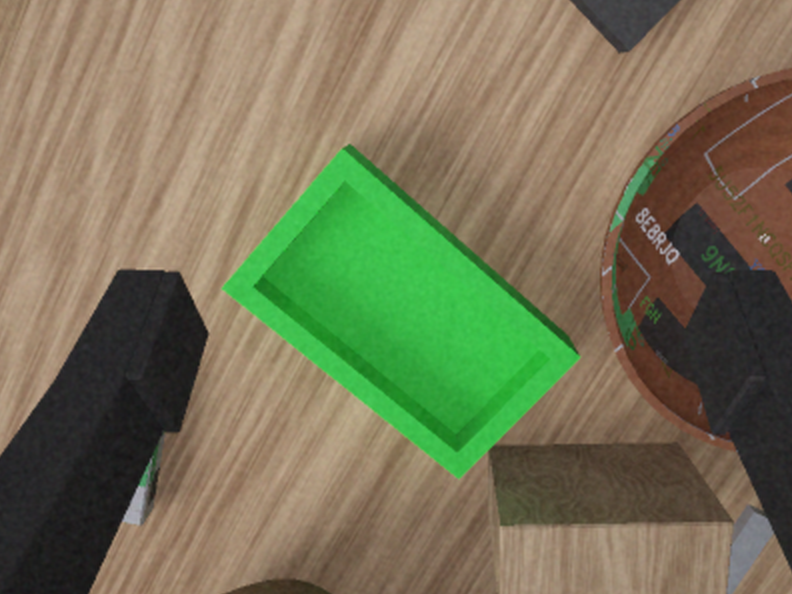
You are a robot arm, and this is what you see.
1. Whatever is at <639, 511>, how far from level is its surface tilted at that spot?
Approx. 90°.
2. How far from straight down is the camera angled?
Approx. 18°.
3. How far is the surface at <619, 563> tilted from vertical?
Approx. 90°.
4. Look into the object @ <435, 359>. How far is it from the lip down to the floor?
Approx. 0.014 metres.
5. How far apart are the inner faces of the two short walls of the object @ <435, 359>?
Approx. 0.099 metres.
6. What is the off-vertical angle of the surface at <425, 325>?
Approx. 90°.
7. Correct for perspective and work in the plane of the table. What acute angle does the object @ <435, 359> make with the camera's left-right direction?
Approx. 41°.
